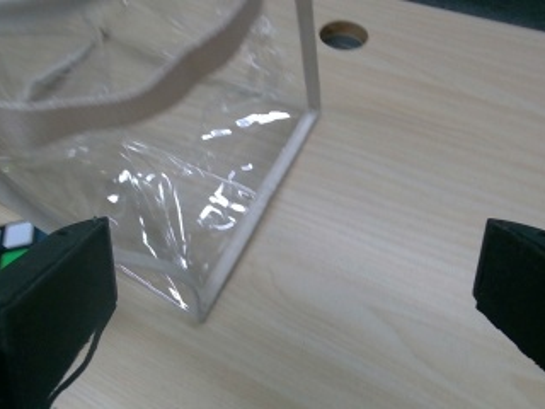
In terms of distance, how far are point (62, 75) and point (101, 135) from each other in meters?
0.095

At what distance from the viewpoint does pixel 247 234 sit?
0.263m

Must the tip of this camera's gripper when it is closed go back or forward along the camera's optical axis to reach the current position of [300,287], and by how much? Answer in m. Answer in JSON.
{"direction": "forward", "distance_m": 0.131}

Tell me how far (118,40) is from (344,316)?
0.346m

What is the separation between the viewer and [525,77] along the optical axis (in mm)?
344

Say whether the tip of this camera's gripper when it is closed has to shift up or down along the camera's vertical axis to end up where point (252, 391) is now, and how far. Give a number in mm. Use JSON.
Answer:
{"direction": "down", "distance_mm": 101}

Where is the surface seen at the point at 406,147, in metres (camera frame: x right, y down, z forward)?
(0.108, -0.046, 0.302)

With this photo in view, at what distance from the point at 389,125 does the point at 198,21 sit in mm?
232

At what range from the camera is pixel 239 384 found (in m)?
0.214

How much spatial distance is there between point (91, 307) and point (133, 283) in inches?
7.20

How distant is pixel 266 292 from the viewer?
0.242 m

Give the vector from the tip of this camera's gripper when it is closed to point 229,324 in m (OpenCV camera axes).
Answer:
(-0.032, 0.069, 0.118)

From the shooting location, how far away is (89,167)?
292mm

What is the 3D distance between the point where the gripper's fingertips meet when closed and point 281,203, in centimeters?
16.4

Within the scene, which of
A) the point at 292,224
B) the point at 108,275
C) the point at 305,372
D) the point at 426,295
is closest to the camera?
the point at 108,275

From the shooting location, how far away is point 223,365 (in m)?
0.219

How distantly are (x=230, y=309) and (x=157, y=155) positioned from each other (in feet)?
0.463

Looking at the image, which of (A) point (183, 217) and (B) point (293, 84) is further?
(B) point (293, 84)

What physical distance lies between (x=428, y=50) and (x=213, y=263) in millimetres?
294

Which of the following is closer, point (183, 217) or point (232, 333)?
point (232, 333)

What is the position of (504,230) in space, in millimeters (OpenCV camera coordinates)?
(48, 5, 78)

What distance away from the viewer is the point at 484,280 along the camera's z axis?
84 millimetres

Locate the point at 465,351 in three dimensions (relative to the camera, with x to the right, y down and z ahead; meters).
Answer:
(0.115, 0.088, 0.224)

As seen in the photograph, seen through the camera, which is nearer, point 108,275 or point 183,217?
point 108,275

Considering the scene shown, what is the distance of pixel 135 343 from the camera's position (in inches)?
8.87

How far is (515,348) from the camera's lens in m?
0.225

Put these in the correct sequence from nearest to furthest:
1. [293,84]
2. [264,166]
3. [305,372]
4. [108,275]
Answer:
[108,275]
[305,372]
[264,166]
[293,84]
